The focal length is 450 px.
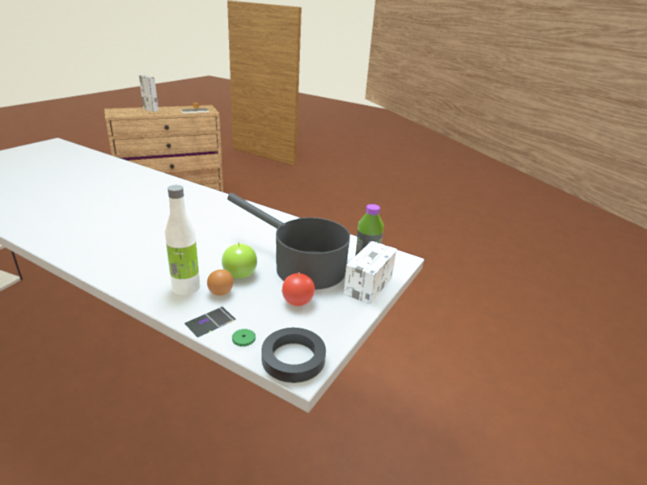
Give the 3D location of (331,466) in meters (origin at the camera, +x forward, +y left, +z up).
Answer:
(1.279, -0.024, -0.643)

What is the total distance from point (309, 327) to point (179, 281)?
11.34 inches

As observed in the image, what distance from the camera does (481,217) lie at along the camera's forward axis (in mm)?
2814

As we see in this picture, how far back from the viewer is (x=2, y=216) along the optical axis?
118.8 cm

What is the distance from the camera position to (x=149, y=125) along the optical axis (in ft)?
8.03

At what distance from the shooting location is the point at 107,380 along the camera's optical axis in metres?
1.50

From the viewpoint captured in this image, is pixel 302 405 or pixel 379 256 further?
pixel 379 256

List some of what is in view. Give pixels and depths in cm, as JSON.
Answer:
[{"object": "ball", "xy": [220, 282], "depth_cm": 91.2}, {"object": "bottle", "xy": [369, 229], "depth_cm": 103.1}, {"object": "pot", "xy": [306, 240], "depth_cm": 110.7}]

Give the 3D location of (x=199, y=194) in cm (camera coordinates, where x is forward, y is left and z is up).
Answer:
(138.8, 38.6, 15.0)

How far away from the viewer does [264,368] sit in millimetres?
767

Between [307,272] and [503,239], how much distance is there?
1937mm

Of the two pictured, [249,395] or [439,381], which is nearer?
[249,395]

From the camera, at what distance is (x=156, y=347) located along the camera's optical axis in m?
1.65

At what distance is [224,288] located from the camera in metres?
0.92

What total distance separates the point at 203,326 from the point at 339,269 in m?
0.31

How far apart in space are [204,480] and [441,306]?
1.19 metres

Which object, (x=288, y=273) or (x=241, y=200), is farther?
(x=241, y=200)

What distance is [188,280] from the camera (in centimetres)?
92.5
